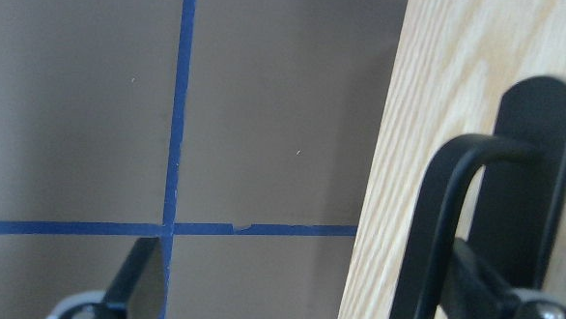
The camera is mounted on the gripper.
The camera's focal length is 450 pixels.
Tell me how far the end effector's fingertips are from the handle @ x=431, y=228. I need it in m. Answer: Approximately 0.047 meters.
